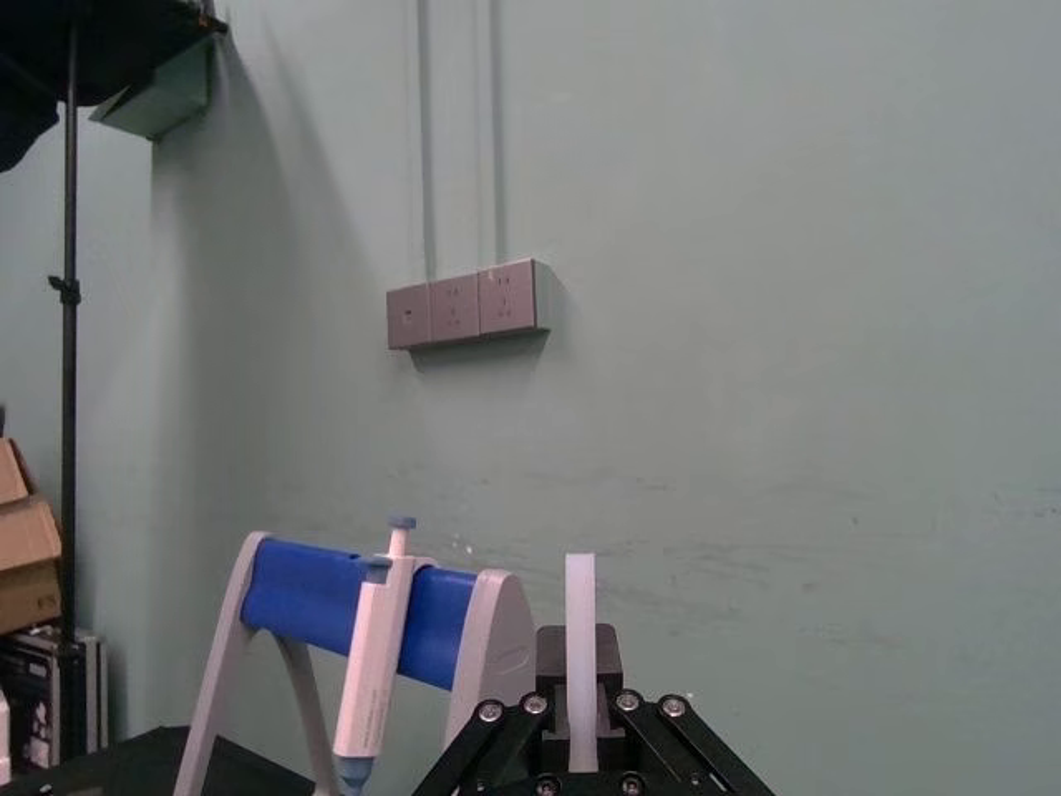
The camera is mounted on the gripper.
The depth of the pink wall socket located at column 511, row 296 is 818 mm.
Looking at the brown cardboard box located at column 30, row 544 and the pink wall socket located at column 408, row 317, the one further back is the brown cardboard box.
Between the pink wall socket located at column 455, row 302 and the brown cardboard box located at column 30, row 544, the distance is 1326 mm.
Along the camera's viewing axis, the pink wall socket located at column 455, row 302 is 871 mm out.
